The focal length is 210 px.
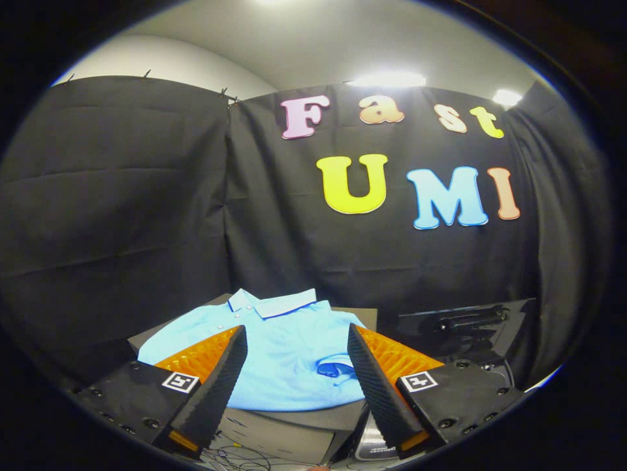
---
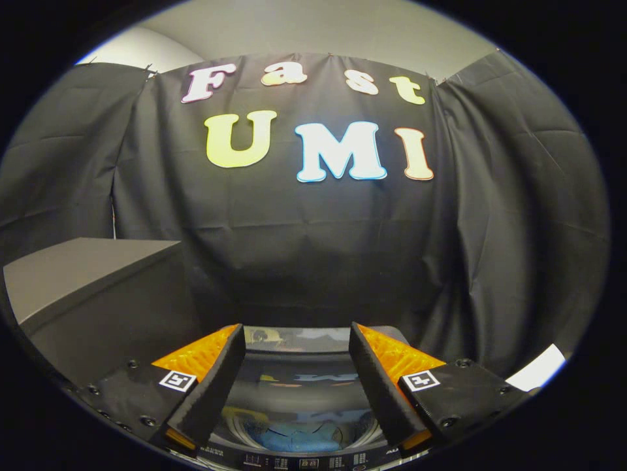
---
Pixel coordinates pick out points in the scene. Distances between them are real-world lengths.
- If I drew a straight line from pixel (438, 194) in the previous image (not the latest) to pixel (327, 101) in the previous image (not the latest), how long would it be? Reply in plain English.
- Best guess: 79.4 cm.
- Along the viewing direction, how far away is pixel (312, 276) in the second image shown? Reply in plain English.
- I'd say 83.0 cm.
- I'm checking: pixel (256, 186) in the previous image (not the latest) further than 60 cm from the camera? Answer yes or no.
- yes
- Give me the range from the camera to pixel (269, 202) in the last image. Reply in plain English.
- Close to 80.4 cm.
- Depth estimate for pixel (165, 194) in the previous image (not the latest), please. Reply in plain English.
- Maybe 67.7 cm.
